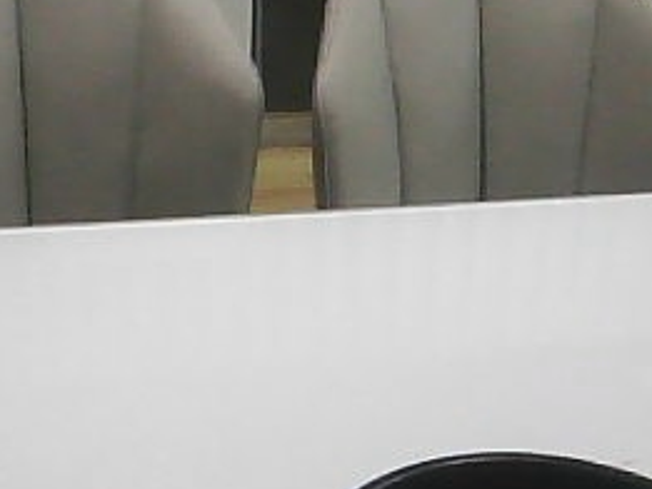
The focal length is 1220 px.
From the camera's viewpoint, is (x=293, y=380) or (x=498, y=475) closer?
(x=498, y=475)

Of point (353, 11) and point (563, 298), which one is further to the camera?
point (353, 11)

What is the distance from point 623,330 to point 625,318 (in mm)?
19

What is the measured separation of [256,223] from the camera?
0.937 meters

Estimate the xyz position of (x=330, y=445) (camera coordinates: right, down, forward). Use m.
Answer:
(0.003, 0.106, 0.644)

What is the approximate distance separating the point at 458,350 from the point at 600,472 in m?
0.295

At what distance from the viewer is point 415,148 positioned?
53.86 inches

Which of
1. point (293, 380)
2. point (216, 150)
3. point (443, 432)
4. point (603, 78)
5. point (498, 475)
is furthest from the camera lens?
point (603, 78)

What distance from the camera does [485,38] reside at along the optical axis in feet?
4.570

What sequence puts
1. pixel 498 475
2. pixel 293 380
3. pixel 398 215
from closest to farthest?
1. pixel 498 475
2. pixel 293 380
3. pixel 398 215

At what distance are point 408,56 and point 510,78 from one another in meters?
0.131

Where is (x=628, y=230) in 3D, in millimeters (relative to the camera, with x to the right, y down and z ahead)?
(237, -11, 960)

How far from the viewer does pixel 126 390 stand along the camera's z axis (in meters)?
0.688

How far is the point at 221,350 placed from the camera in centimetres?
73.8

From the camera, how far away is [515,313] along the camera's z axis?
0.808 meters

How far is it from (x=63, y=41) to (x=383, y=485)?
0.934 meters

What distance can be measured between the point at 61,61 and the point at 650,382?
783mm

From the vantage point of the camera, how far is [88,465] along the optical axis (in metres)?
0.616

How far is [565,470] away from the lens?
0.463 meters

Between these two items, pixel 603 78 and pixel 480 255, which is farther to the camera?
pixel 603 78

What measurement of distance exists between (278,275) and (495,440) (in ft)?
0.798

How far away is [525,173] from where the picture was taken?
1.410 metres

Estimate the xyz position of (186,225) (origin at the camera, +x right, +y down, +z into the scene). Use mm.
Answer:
(-106, -14, 931)
